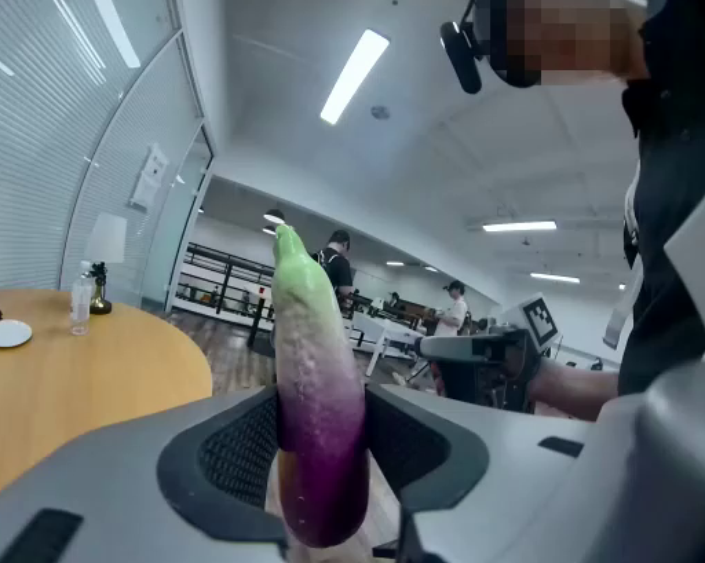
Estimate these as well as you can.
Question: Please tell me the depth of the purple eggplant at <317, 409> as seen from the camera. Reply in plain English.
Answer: It's about 0.09m away.

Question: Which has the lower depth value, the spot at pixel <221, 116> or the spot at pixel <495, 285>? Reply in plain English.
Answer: The spot at pixel <221, 116> is nearer.

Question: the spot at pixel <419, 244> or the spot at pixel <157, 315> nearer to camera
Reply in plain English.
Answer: The spot at pixel <157, 315> is the nearer one.

